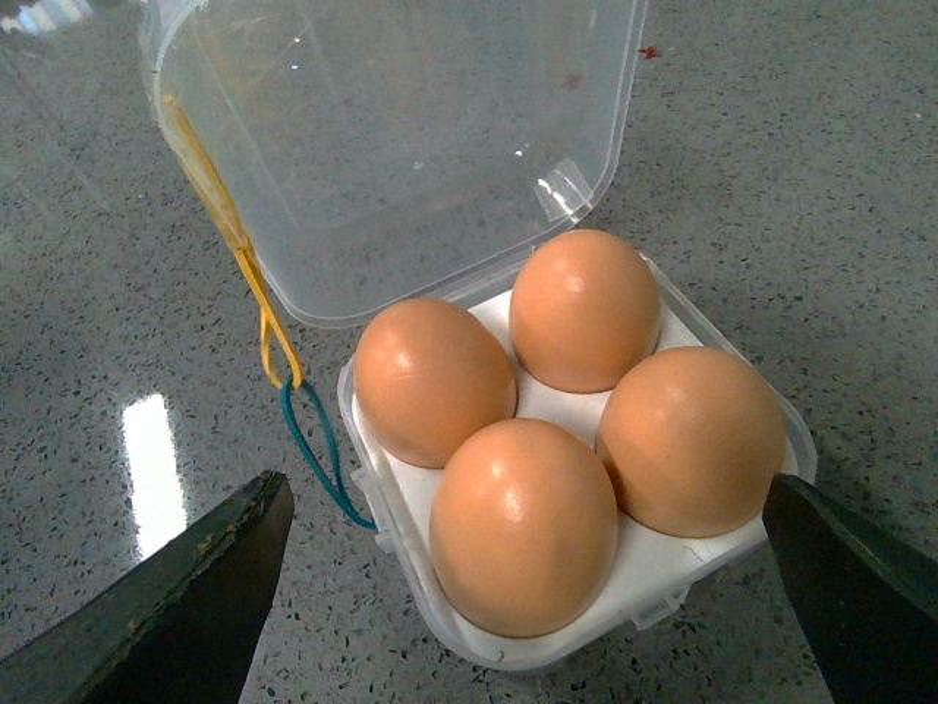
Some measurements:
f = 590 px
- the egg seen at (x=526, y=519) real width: 4 centimetres
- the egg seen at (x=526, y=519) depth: 11 centimetres
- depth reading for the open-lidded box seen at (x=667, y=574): 12 centimetres
